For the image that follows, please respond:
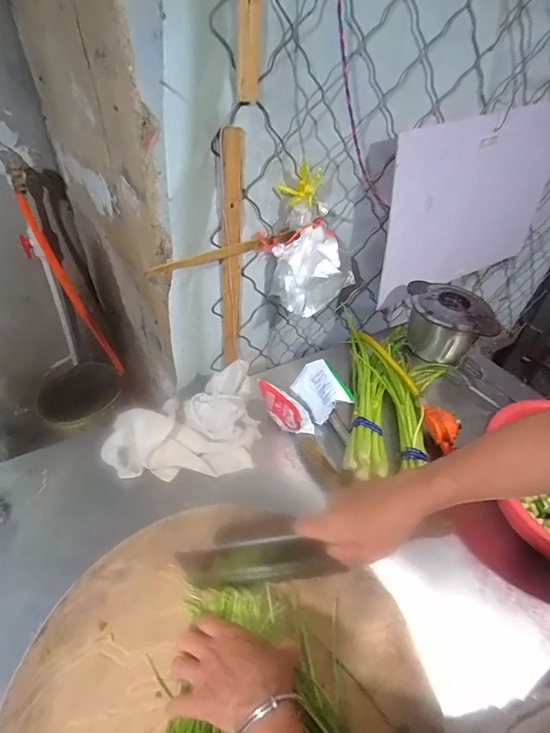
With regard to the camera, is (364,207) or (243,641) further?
(364,207)

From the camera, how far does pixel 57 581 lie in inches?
22.74

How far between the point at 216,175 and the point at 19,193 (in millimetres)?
634

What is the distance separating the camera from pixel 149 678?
0.443 metres

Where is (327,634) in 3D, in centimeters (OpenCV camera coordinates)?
(6.5, 33.1, 48.7)

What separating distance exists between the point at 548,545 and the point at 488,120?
791 millimetres

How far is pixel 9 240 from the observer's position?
1.296 metres

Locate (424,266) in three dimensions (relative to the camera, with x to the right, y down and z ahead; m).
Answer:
(0.512, -0.345, 1.355)

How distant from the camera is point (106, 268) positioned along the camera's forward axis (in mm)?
1165

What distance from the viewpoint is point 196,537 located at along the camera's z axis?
0.561m

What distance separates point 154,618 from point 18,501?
335 millimetres

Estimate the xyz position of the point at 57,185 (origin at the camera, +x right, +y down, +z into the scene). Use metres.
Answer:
(-0.673, -0.562, 1.223)

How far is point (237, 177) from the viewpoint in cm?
75.6

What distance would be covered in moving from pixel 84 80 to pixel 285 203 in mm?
439

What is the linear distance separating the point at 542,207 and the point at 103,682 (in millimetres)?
1521

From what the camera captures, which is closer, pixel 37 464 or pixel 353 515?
pixel 353 515

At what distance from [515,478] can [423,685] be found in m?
0.294

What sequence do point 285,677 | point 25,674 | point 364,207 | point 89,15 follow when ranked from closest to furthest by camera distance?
point 285,677
point 25,674
point 89,15
point 364,207

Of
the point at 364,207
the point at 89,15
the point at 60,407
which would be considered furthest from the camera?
the point at 60,407

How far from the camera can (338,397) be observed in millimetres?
760

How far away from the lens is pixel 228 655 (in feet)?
1.285

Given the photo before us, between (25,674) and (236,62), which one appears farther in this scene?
(236,62)

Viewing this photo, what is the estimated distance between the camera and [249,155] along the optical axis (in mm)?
753
